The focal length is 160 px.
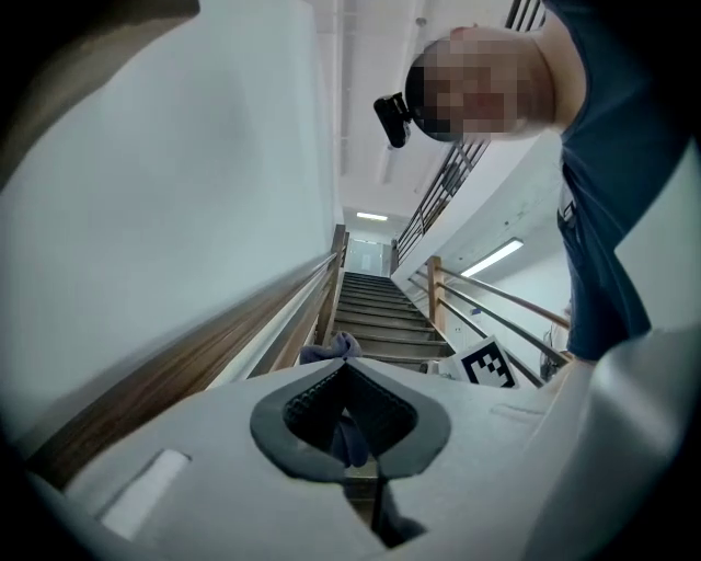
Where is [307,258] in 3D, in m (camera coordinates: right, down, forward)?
(-0.264, -0.126, 0.976)

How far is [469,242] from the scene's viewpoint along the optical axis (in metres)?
2.116

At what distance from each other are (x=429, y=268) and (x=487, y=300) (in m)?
1.477

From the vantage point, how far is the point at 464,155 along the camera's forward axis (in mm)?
1604

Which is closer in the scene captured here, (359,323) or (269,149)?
(269,149)

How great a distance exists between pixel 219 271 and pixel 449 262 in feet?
10.618

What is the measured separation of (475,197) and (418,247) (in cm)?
140.9

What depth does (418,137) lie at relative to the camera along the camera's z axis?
3767 mm

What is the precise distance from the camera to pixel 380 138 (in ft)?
13.328

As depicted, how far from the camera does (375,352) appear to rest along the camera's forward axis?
55.69 inches

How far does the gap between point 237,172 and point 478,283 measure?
178.6 cm

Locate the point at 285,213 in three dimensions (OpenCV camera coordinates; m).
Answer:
(-0.239, -0.240, 0.558)

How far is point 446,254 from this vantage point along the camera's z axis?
2.167m

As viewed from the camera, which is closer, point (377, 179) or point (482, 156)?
point (482, 156)

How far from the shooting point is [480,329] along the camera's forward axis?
1.203 m

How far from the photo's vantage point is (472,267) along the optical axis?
7.177 ft

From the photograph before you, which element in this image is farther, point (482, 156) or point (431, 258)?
point (431, 258)

